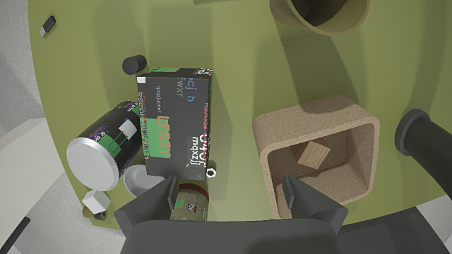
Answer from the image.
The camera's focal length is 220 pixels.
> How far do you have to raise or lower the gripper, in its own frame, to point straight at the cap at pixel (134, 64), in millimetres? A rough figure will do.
Up: 58 millimeters.
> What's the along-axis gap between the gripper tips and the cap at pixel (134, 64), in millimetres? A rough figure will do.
133 millimeters.
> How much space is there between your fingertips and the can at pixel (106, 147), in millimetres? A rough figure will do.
125 millimeters.
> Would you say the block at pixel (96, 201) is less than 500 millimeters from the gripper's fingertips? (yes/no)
Yes.
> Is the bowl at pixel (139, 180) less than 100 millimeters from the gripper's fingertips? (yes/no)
No.
